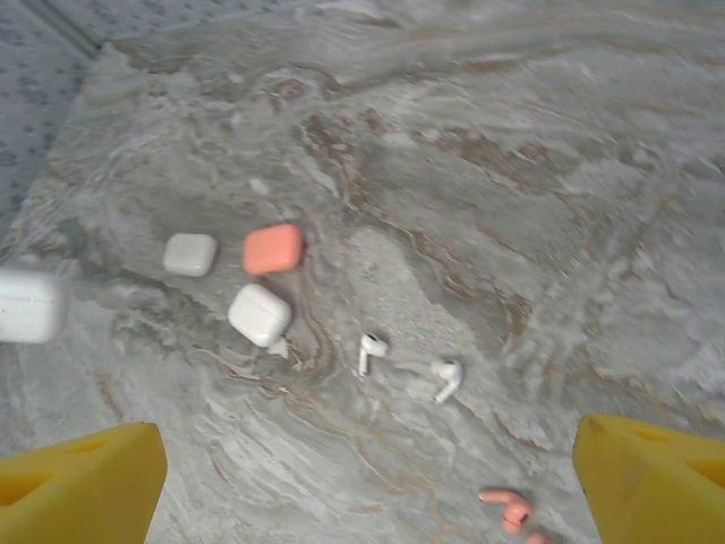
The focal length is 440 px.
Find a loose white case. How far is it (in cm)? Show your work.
Position in the image: (190, 254)
Edges: (190, 234), (190, 275)
Size in the image = 275 - 234 = 41 px
True size ≈ 4.4 cm
Distance from the camera = focal length × true size / size in the image = 440 × 4.4 / 41 = 47.2 cm
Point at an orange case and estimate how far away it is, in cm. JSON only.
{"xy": [273, 248], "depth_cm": 40.3}
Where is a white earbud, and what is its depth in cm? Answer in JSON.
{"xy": [369, 349], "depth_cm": 34.2}
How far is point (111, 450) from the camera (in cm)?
7.7
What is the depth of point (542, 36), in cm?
39.3
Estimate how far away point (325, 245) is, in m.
0.407
